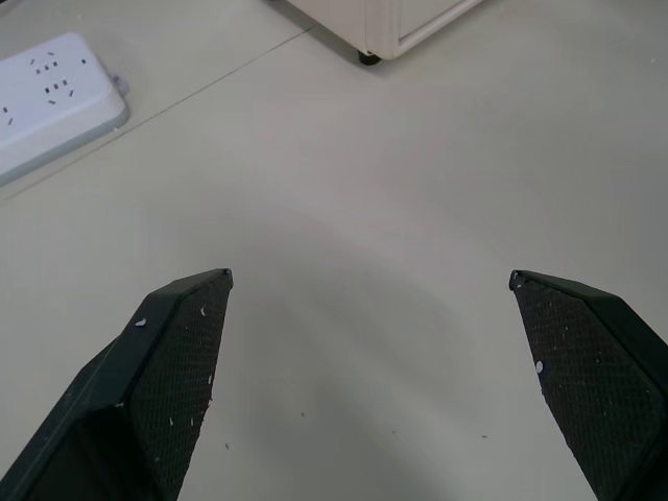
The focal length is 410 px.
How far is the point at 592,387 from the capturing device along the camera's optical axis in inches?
2.81

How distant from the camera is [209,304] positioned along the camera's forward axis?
89 mm

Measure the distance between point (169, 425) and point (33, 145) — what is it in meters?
0.300

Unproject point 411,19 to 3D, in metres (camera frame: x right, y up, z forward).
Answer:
(0.051, 0.153, 0.268)

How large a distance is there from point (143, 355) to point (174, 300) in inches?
0.58

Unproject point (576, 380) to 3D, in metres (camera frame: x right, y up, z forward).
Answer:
(0.045, -0.024, 0.076)

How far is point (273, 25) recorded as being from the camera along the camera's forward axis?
1.134 feet

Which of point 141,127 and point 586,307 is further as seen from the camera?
point 141,127

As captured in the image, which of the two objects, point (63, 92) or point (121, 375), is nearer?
point (121, 375)

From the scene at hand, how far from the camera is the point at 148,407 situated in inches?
2.42

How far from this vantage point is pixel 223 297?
98 millimetres

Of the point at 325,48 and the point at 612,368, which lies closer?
the point at 612,368

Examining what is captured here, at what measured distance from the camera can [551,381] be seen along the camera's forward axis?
0.276 ft

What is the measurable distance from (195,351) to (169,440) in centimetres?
1.7

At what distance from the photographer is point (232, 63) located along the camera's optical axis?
1.077 feet

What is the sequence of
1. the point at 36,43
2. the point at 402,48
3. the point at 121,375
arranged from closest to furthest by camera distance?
the point at 121,375
the point at 402,48
the point at 36,43

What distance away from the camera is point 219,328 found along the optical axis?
9.4cm

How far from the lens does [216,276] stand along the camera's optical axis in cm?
9.6

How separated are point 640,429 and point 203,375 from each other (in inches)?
2.95

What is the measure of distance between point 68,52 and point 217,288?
328 millimetres

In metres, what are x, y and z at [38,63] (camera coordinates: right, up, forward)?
(-0.230, 0.146, 0.314)

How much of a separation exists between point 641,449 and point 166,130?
318mm

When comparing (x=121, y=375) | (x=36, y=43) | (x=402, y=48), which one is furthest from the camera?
(x=36, y=43)
